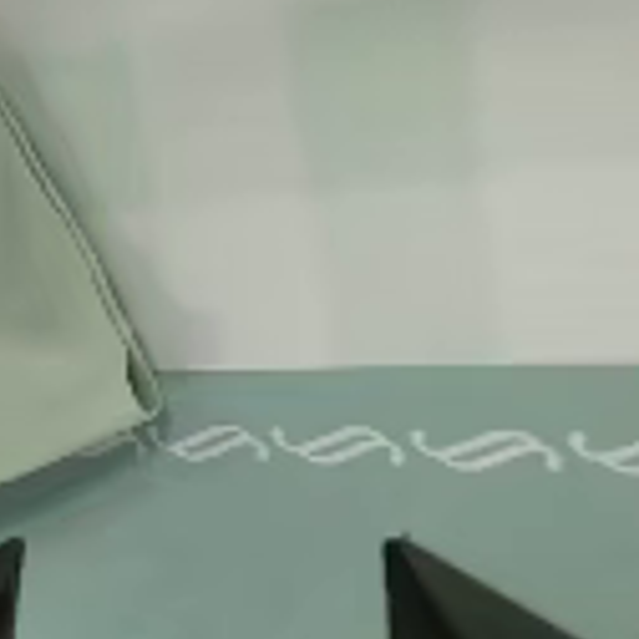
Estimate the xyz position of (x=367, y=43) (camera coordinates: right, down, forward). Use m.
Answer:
(0.010, -0.057, 0.246)

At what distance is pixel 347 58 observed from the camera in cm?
24.8

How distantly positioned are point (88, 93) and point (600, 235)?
0.123 m

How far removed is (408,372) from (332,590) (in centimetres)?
5.9

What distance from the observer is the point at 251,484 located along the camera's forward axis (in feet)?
0.934

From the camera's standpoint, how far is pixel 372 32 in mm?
245

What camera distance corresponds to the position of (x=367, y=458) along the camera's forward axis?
0.269 metres

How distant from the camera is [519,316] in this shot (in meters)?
0.246

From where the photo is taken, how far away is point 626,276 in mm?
236

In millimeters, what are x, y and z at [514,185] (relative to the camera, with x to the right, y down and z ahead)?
(39, -27, 241)

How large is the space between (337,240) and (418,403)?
0.040 metres

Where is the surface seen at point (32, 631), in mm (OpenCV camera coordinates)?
(-82, 90, 326)

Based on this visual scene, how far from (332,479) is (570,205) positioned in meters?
0.085

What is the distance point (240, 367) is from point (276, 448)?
0.021m

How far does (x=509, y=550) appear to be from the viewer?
258 mm

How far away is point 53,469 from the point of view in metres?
0.312

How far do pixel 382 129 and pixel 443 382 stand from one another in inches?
2.21

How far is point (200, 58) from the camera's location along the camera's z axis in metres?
0.262
